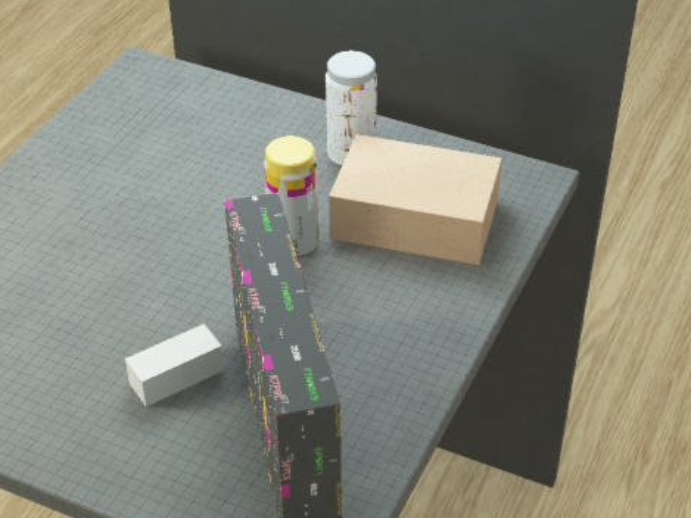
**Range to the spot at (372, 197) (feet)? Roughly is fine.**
5 ft

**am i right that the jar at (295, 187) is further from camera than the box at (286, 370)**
Yes

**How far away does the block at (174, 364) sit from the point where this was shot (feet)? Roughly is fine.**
4 ft

